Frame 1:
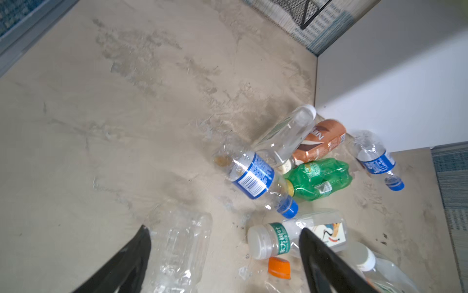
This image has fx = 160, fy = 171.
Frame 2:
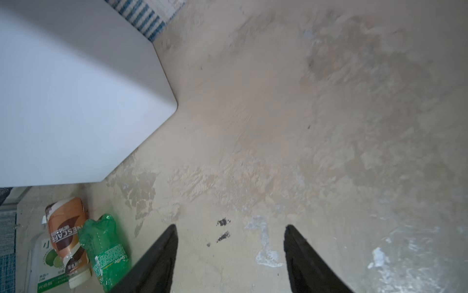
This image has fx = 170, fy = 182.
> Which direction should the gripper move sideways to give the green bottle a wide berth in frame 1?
left
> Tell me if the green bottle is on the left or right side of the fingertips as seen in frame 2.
left
